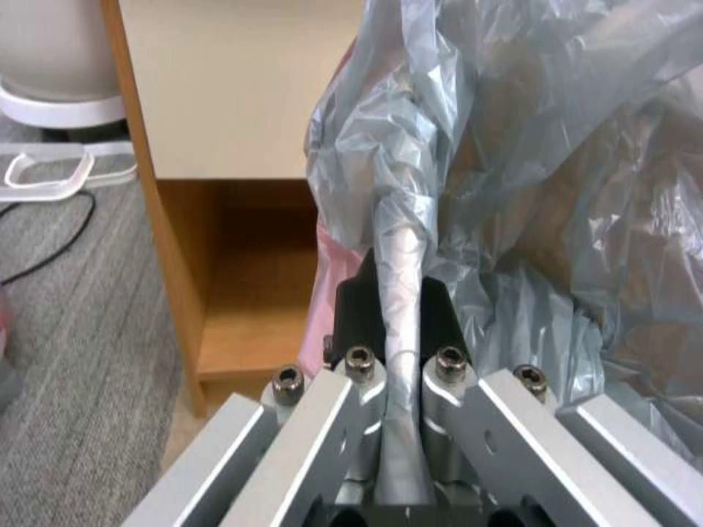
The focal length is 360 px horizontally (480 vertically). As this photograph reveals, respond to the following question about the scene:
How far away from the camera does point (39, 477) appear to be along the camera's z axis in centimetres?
41.5

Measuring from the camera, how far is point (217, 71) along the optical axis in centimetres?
27.5

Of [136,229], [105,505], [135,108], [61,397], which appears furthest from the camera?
[136,229]

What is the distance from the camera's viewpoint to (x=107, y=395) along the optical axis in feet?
1.59

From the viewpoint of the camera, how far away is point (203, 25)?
0.26 meters

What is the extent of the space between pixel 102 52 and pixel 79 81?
0.240 feet

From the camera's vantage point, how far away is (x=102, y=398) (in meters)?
0.48

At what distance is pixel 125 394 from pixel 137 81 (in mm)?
357

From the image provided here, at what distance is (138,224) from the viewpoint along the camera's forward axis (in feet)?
2.38

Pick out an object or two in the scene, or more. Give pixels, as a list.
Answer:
- bag (411,184)

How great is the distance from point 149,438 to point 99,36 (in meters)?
0.70

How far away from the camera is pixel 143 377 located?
1.667ft

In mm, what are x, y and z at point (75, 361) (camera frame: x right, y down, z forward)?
(-398, 106, 513)

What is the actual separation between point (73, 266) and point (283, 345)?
439mm

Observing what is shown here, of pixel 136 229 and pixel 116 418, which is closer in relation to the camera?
pixel 116 418

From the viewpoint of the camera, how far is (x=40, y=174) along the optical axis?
0.79 meters

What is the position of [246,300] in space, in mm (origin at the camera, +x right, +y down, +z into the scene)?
(-153, 40, 522)

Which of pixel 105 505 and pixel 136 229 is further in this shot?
pixel 136 229
